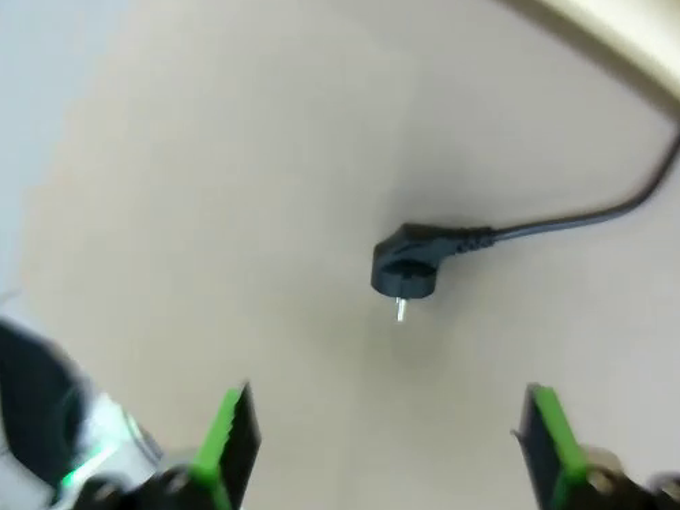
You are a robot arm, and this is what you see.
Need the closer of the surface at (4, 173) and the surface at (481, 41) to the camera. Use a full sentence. The surface at (4, 173) and the surface at (481, 41) differ in depth, and the closer of them is the surface at (481, 41).
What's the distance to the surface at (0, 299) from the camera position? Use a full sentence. Relative to the camera, the surface at (0, 299) sits at a depth of 405 millimetres.
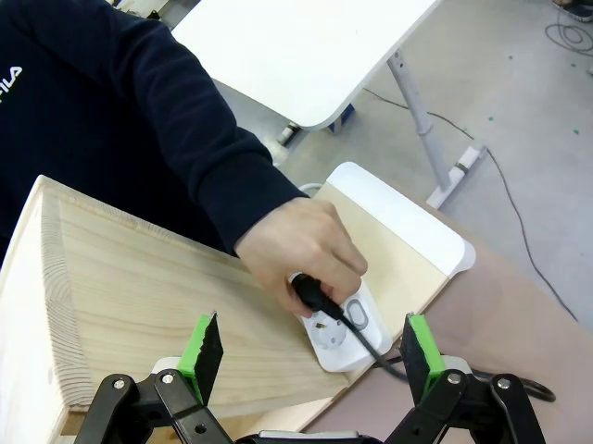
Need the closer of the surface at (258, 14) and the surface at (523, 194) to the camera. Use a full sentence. The surface at (258, 14) and the surface at (523, 194) differ in depth, and the closer of them is the surface at (258, 14).
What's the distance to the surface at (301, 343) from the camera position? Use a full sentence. Relative to the camera, the surface at (301, 343) sits at a depth of 333 millimetres.
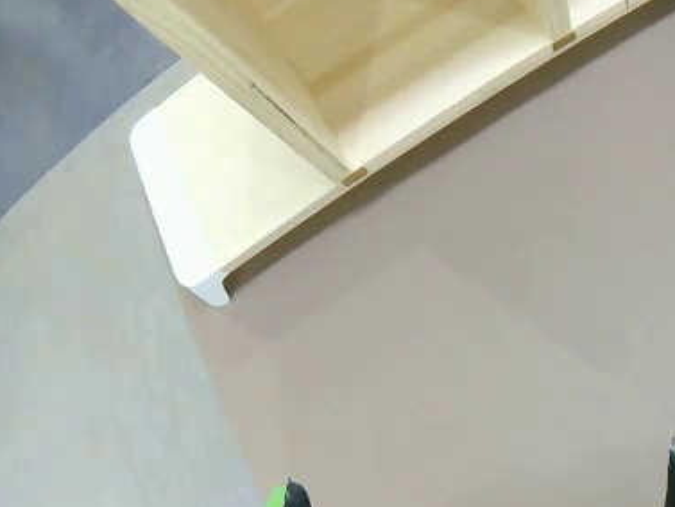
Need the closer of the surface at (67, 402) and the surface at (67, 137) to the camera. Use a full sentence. The surface at (67, 402) and the surface at (67, 137) differ in depth, and the closer of them is the surface at (67, 402).
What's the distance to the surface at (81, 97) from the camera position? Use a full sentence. Relative to the camera, the surface at (81, 97) sits at a depth of 1986 millimetres.
